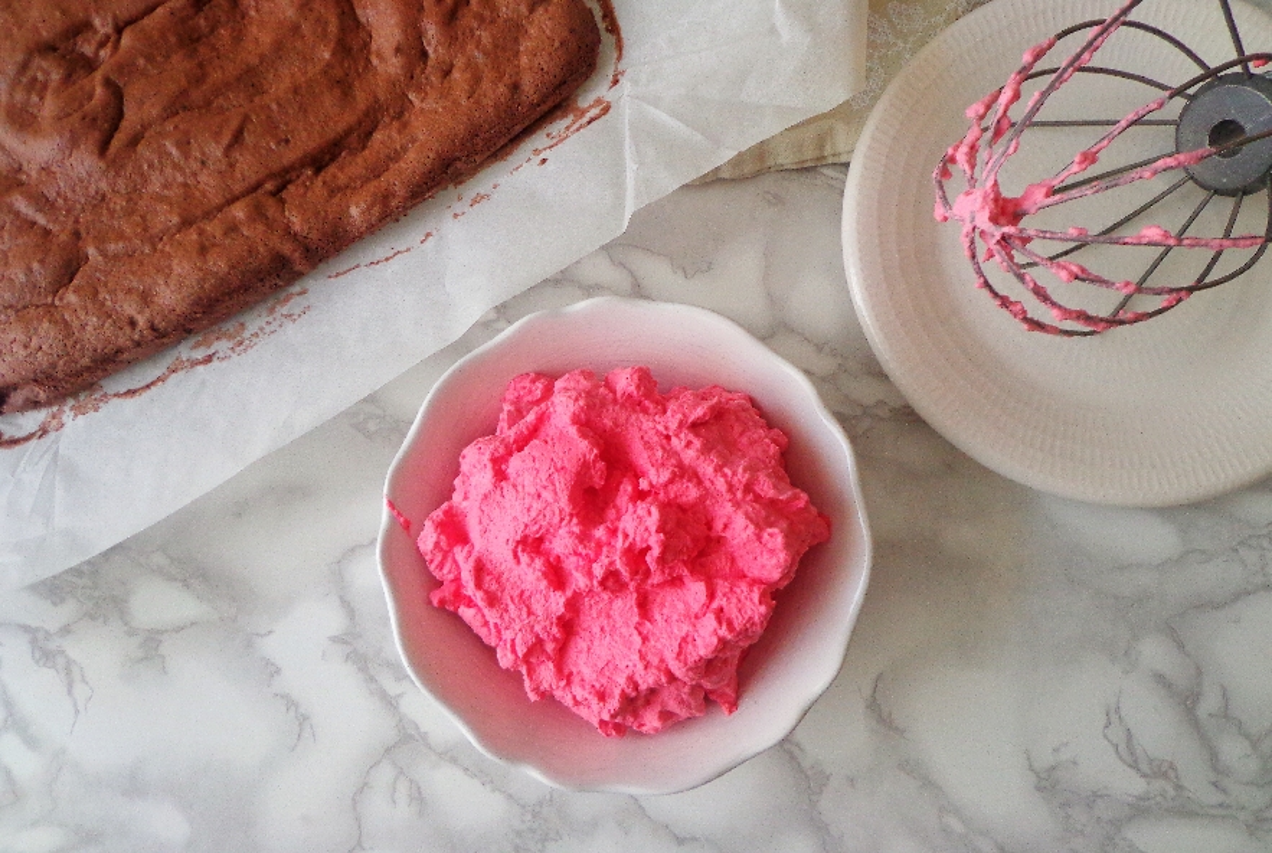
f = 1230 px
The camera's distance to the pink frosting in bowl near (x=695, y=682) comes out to 36.5 centimetres.
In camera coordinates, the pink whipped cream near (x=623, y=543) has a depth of 35.6 centimetres.
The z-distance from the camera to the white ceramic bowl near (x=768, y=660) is 38.2 centimetres.
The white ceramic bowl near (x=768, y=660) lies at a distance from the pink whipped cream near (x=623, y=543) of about 6.4 centimetres.
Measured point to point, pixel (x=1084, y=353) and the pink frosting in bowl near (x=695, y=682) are 16.8 centimetres apart.
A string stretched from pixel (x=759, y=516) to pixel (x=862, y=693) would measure 10.5 centimetres.
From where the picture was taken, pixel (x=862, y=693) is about 42.9 centimetres away.
